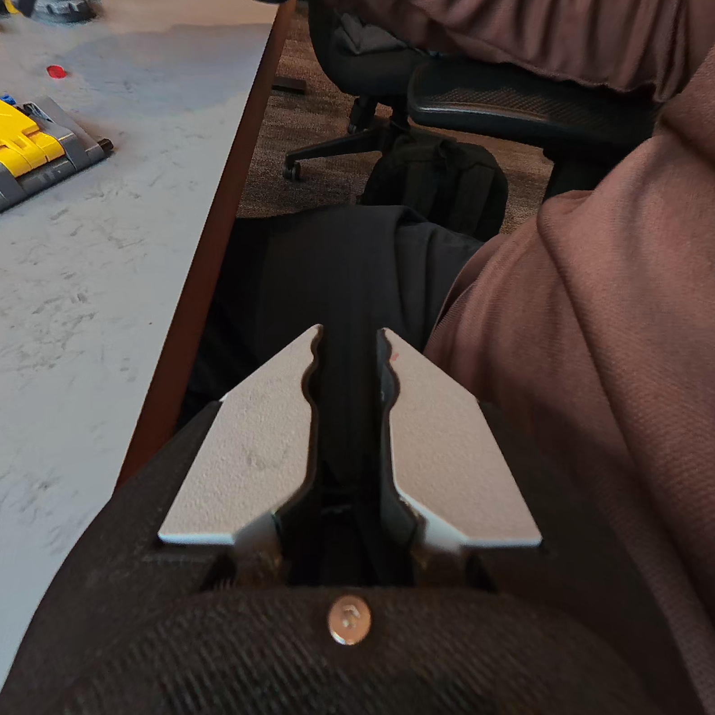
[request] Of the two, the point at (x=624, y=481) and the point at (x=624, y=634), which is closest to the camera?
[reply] the point at (x=624, y=634)
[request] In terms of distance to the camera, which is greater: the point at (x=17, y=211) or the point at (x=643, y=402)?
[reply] The more distant is the point at (x=17, y=211).
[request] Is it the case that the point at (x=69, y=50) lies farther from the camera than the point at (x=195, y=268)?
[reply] Yes
